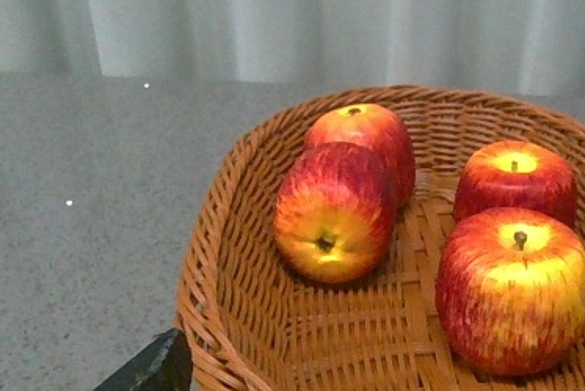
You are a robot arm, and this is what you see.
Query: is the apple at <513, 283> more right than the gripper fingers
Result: Yes.
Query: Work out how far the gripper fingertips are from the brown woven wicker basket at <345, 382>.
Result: 18.6 cm.
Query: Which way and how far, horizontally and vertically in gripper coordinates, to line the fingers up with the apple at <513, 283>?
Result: Right 4.3 cm and down 8.4 cm.
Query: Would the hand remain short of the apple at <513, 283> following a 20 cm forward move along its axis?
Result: No.
